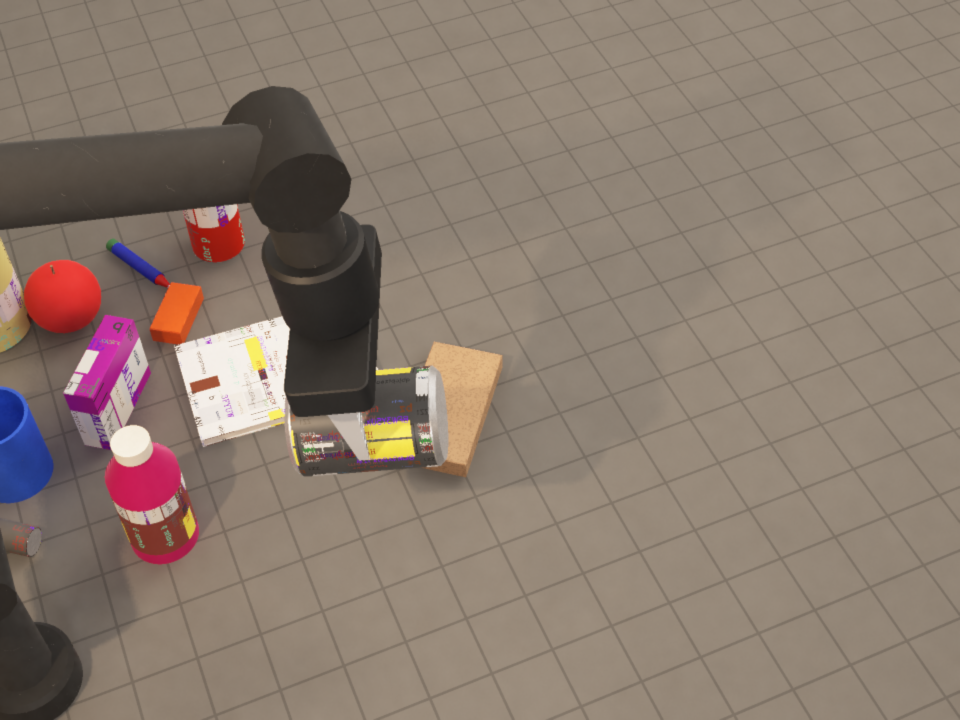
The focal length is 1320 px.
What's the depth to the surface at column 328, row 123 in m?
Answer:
1.47 meters
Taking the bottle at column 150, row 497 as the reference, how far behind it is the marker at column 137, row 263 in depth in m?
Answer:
0.28 meters
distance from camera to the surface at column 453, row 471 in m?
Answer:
1.17 meters
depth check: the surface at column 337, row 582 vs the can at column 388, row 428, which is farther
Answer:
The surface at column 337, row 582
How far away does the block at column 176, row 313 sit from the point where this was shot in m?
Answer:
1.27 meters
